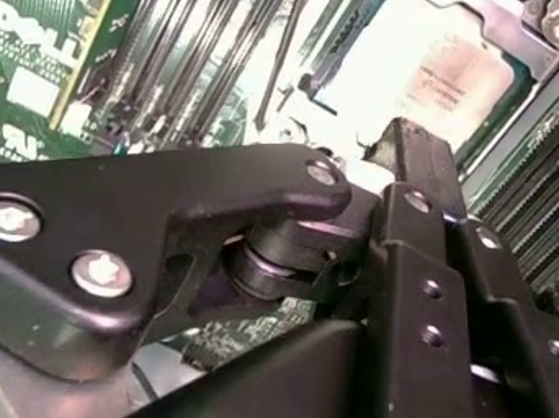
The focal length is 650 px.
the spot at pixel (115, 165)/the cpu at pixel (437, 75) farther from lens = The cpu at pixel (437, 75)
the spot at pixel (257, 193)/the spot at pixel (471, 412) farther from lens = The spot at pixel (257, 193)
the spot at pixel (350, 100)/the spot at pixel (71, 213) farther from lens = The spot at pixel (350, 100)
the spot at pixel (402, 28)/the spot at pixel (344, 183) farther from lens = The spot at pixel (402, 28)
